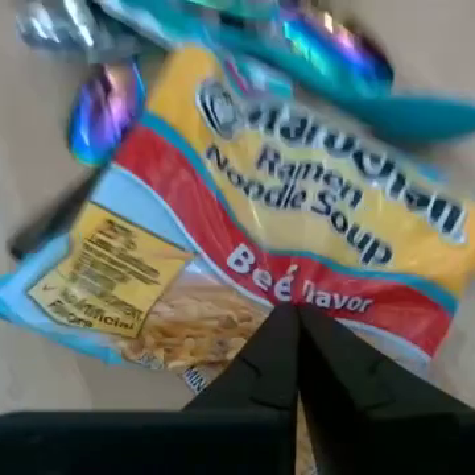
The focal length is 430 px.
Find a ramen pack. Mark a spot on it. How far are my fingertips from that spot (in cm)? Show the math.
Where the fingertips would meet: pixel (291, 316), depth ≈ 11.0 cm
Ramen pack: pixel (255, 211), depth ≈ 11.9 cm
Forward = object depth - fingertip depth = 11.9 - 11.0 = 0.9 cm
Right of the fingertips ≈ -0.9 cm
Down from the fingertips ≈ -2.7 cm
Total distance = sqrt(forward^2 + right^2 + down^2) = sqrt(0.9^2 + (-0.9)^2 + (-2.7)^2) = 3.0 cm
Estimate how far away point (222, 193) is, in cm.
11.8
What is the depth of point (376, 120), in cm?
17.1
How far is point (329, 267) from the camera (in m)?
0.118
